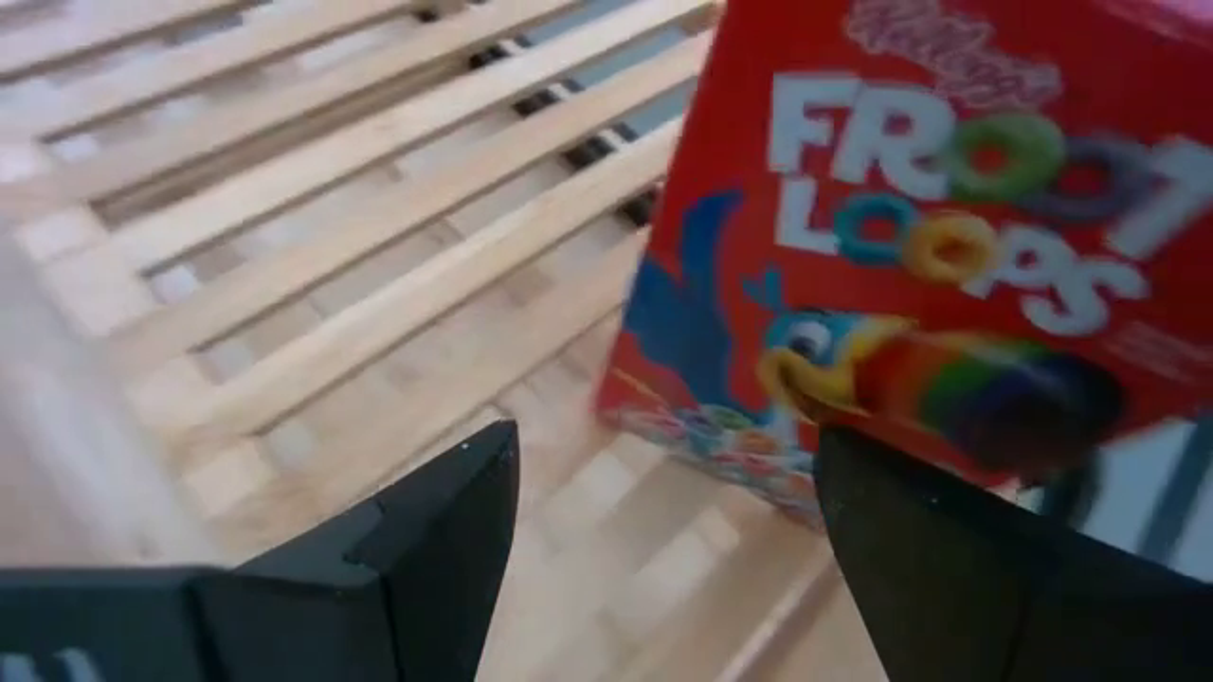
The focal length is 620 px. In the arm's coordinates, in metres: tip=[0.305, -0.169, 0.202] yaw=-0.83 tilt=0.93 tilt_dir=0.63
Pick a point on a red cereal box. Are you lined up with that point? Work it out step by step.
Red cereal box: at (961, 328)
Where the gripper would land, going straight down: (575, 621)
Error right in the picture ≈ 0.035 m
Error up in the picture ≈ 0.007 m
Picture right, in the arm's axes = (cos(yaw), sin(yaw)) = (cos(-0.83), sin(-0.83)) = (0.675, -0.738)
Picture up, in the arm's axes = (-sin(yaw), cos(yaw)) = (0.738, 0.675)
Move = error right × picture right + error up × picture up = 0.035 × (0.675, -0.738) + 0.007 × (0.738, 0.675) = (0.029, -0.021) m
New position = tip + move = (0.305, -0.169) + (0.029, -0.021) = (0.334, -0.190) m
Distance to move = √(0.029² + (-0.021)²) = 0.036 m
Lined up (within 0.02 m)? 0.036 ≥ 0.02, so no
